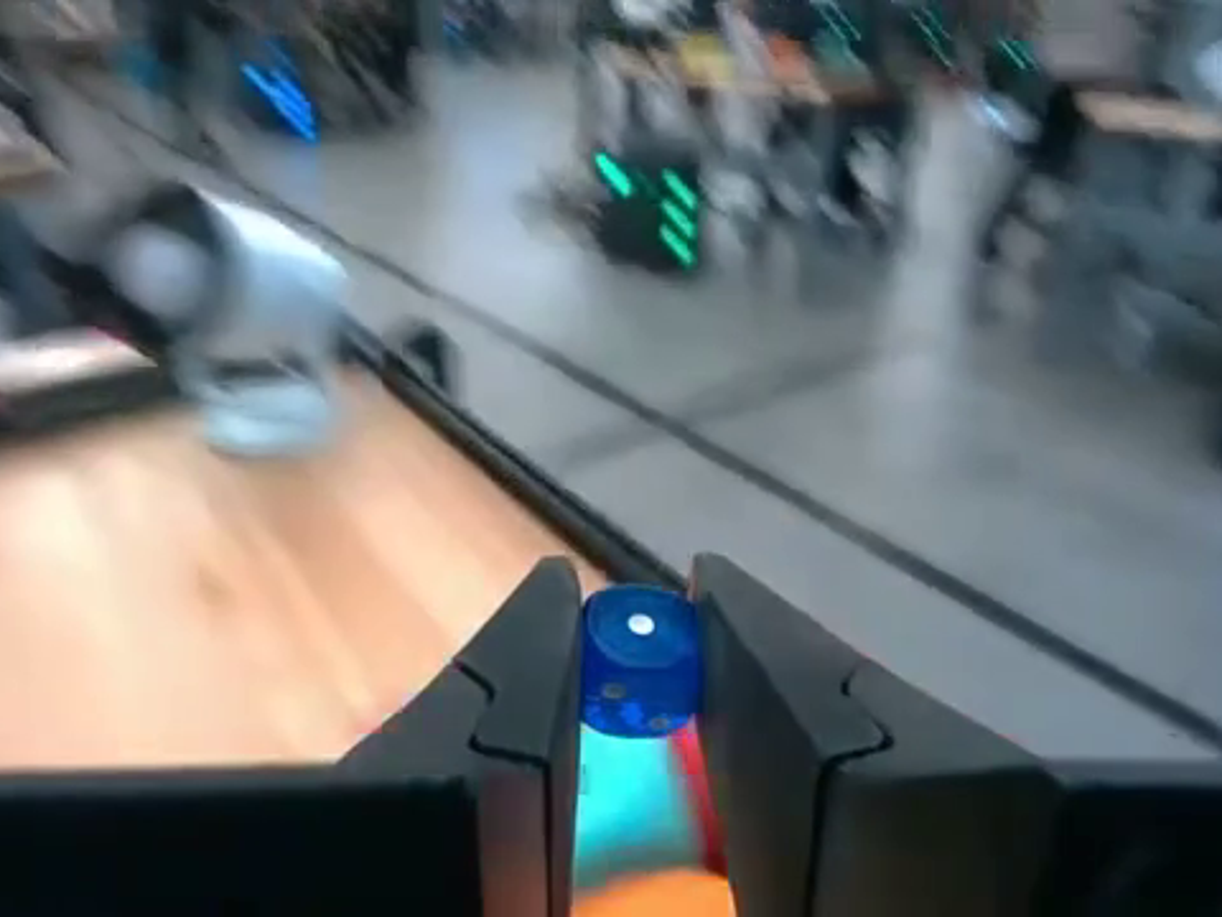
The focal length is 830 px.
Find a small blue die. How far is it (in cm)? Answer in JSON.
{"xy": [637, 666], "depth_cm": 9.1}
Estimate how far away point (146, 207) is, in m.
0.524
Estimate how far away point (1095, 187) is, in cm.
230.1
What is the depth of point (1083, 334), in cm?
285.5
